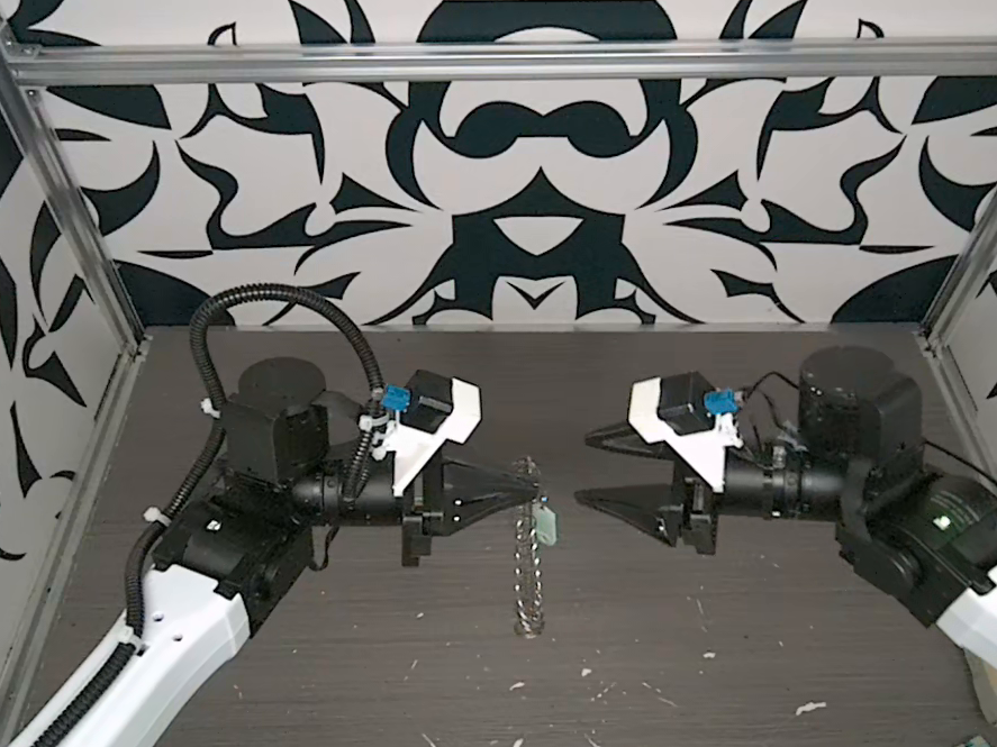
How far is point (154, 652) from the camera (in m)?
0.48
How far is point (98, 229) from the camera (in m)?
1.14
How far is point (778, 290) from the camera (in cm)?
123.6
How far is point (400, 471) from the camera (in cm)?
59.8
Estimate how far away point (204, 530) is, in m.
0.55
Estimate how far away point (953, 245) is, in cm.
116.6
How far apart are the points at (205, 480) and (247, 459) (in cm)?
4.5
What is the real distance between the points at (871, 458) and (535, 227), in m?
0.71
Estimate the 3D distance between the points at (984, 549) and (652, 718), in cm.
47.3
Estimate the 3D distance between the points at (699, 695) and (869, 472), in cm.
46.4
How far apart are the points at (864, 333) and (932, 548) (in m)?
0.83
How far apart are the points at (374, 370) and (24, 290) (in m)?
0.69
